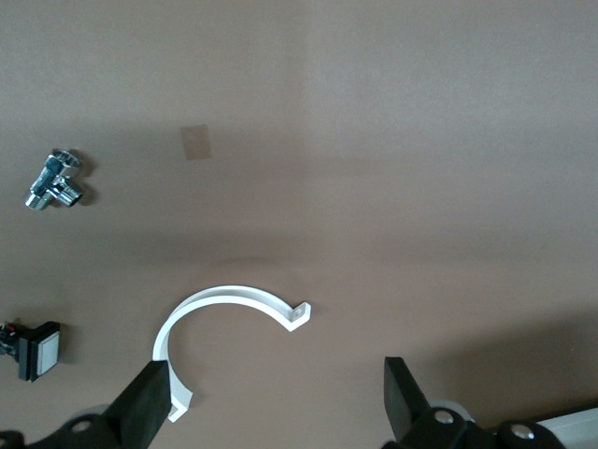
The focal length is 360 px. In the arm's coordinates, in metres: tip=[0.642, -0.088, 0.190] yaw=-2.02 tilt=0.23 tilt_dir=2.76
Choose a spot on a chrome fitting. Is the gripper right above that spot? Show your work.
Chrome fitting: pixel (55, 179)
Going straight down, the gripper lands at: (287, 228)
Offset right in the image ≈ -0.202 m
Offset up in the image ≈ 0.057 m
Image right, in the arm's axes = (cos(yaw), sin(yaw)) = (cos(-2.02), sin(-2.02)) = (-0.434, -0.901)
Image up, in the arm's axes = (-sin(yaw), cos(yaw)) = (0.901, -0.434)
Move = offset right · image right + offset up · image up = -0.202 · (-0.434, -0.901) + 0.057 · (0.901, -0.434) = (0.139, 0.157) m
New position = tip + move = (0.642, -0.088) + (0.139, 0.157) = (0.781, 0.069) m
Distance to move = √(0.139² + 0.157²) = 0.210 m
Lined up (within 0.02 m)? 0.210 ≥ 0.02, so no
